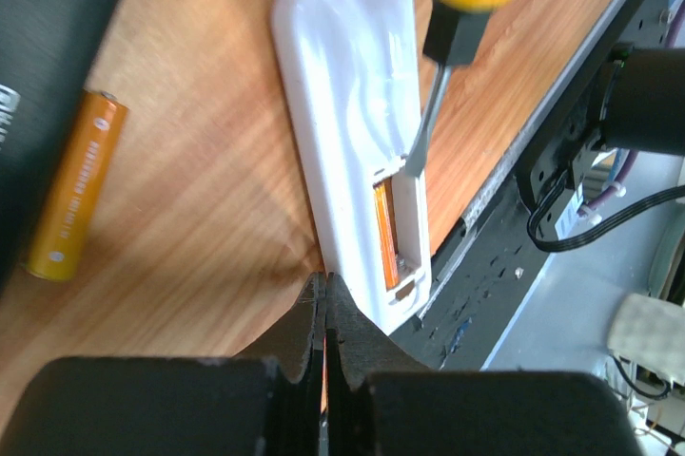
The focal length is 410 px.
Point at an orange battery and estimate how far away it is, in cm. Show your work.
Pixel: (59, 237)
Endpoints: (46, 278), (107, 94)
Size in pixels = sqrt((107 - 46)^2 + (278 - 94)^2) = 194 px
Physical size: about 4.3 cm
Distance from the camera = focal length * physical size / size in pixels = 410 * 4.3 / 194 = 9.1 cm
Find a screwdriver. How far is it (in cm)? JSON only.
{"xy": [465, 19], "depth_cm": 8.6}
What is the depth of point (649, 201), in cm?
24.0
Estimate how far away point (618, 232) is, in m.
0.427
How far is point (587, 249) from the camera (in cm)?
36.9
